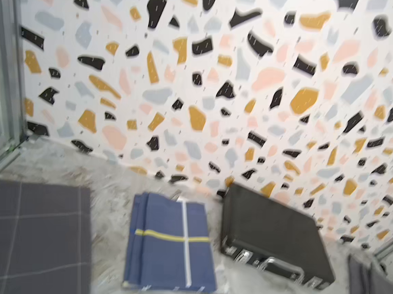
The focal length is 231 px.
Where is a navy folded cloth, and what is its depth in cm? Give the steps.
Position in the image: (171, 244)
Edge pixels: (169, 289), (173, 200)
Size in pixels = sqrt((173 - 169)^2 + (289 - 200)^2) = 89 px
Real size ≈ 19.2 cm
Distance = focal length * real size / size in pixels = 231 * 19.2 / 89 = 49.8 cm
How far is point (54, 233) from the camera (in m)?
0.373
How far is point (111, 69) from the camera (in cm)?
45.7
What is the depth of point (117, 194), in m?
0.504
